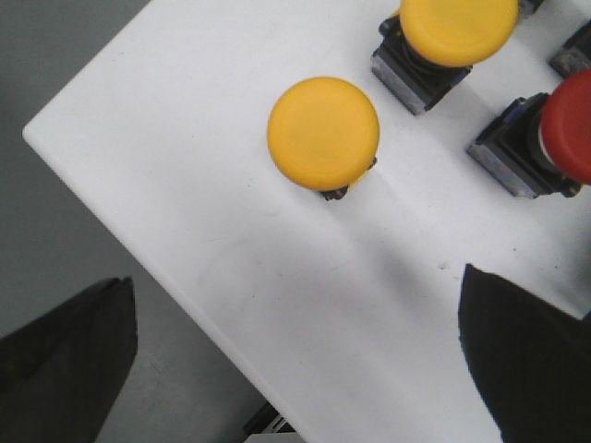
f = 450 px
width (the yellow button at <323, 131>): 4 cm
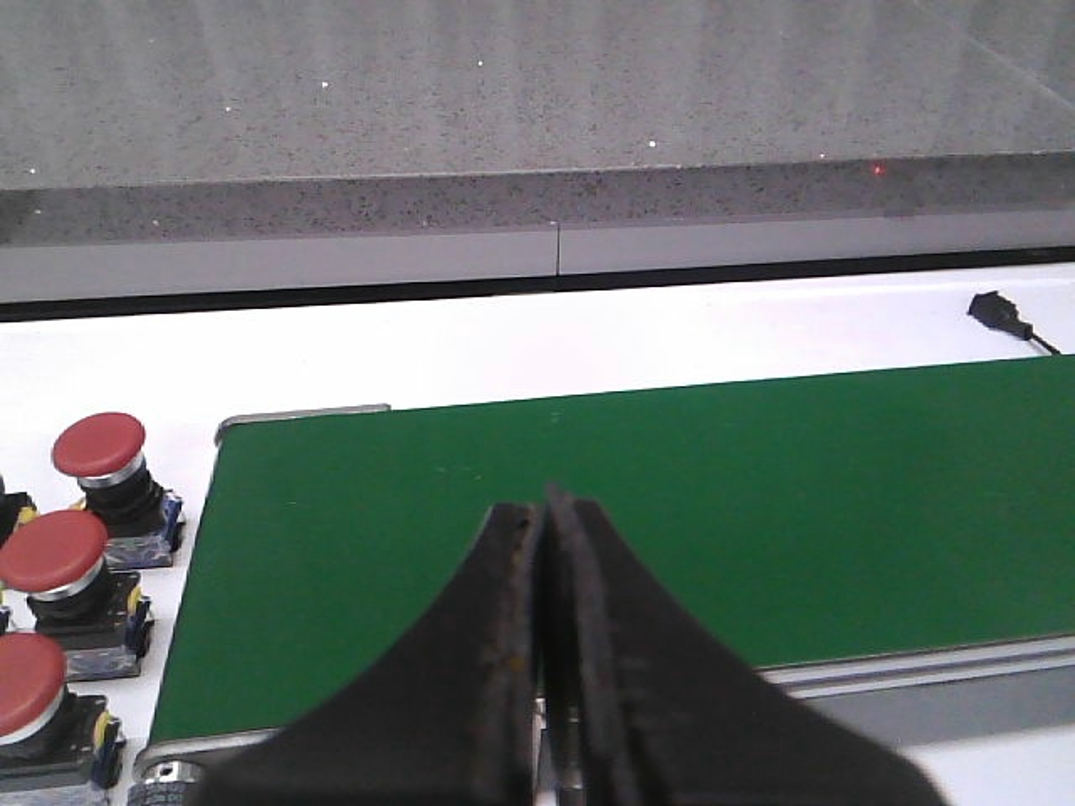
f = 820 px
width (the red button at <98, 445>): 4 cm
